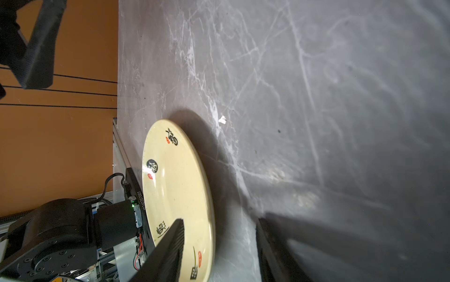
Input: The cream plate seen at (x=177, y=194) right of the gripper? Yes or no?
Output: No
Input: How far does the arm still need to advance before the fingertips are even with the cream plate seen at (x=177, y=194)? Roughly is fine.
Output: About 7 centimetres
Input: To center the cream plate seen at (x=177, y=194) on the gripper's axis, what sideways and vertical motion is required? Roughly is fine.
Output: Left: 5 centimetres; down: 5 centimetres
